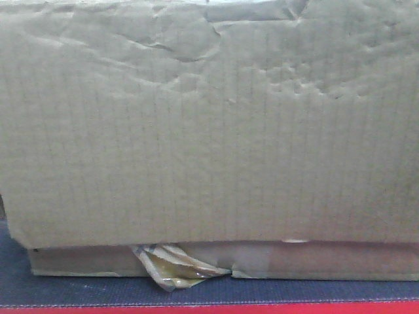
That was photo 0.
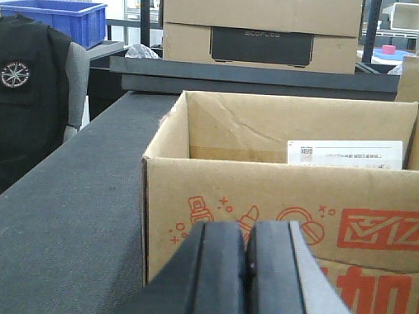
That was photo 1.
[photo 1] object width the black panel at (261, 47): 7.3 centimeters
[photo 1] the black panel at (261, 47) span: 24.1 centimeters
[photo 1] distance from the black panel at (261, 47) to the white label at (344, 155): 65.6 centimeters
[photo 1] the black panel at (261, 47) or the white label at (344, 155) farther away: the black panel
